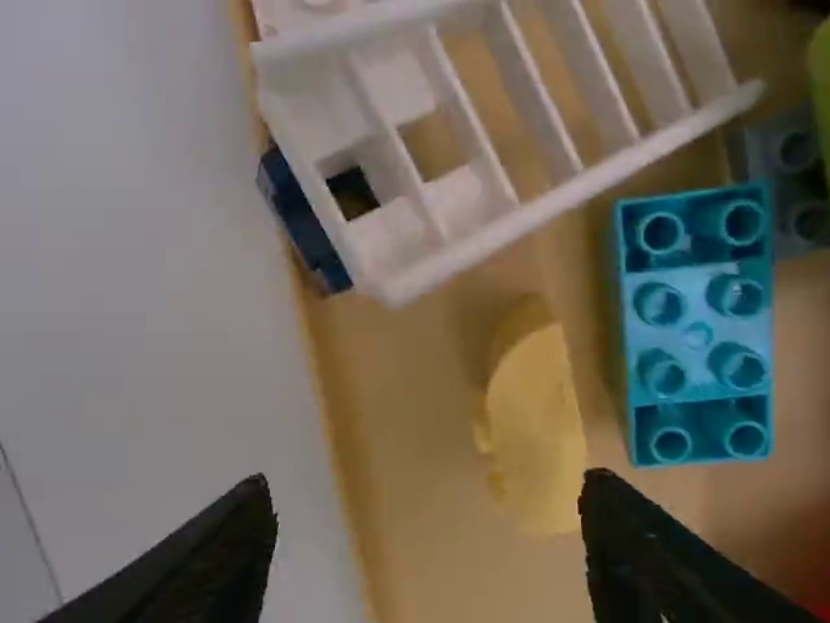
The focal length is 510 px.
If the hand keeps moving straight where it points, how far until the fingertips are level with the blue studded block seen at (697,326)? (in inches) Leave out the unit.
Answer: 1.4
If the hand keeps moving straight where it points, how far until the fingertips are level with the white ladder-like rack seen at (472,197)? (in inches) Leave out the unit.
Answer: 0.9
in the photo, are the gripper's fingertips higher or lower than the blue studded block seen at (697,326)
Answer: lower
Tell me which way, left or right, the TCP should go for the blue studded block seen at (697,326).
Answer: right
